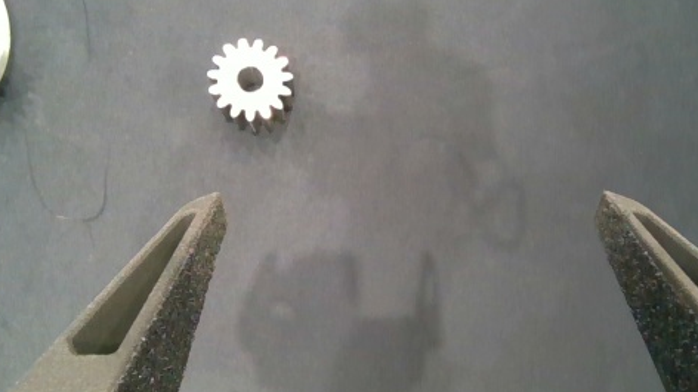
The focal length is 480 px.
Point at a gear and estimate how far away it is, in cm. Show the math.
Position in the image: (252, 80)
Endpoints: (210, 86), (292, 86)
Apparent size = 292 - 210 = 82 px
Actual size ~ 4.8 cm
Distance = focal length * actual size / apparent size = 480 * 4.8 / 82 = 28.1 cm
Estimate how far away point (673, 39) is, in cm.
35.4
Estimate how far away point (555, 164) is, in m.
0.34
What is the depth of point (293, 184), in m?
0.32
